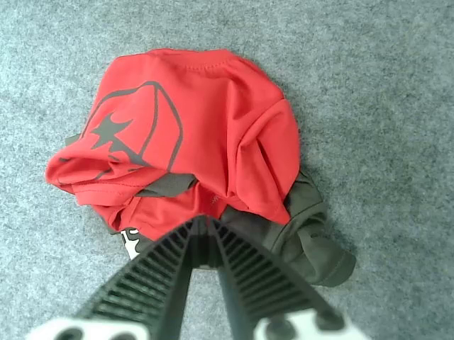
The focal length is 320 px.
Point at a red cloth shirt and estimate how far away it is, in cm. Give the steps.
Pixel: (203, 115)
Edge pixels: (53, 157), (296, 127)
Size in pixels = √((296 - 53)² + (157 - 127)²) = 245 px
Physical size ≈ 18.0 cm
Distance = focal length × physical size / size in pixels = 320 × 18.0 / 245 = 23.5 cm
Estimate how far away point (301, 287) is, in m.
0.087
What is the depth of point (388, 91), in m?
0.282
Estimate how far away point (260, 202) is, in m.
0.237
